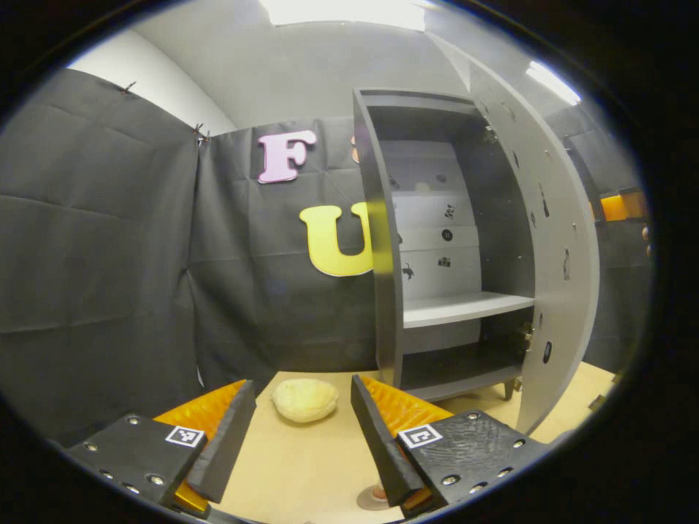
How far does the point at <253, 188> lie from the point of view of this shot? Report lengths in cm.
Approx. 93.2 cm.

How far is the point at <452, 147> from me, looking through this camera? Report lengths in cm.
Approx. 78.0 cm.

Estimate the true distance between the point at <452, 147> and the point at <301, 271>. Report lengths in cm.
Approx. 85.5 cm.

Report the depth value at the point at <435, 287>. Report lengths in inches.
Approx. 29.5 in.

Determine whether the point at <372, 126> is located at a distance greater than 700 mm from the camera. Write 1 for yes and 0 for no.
0

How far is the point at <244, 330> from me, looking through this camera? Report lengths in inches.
Approx. 34.2 in.

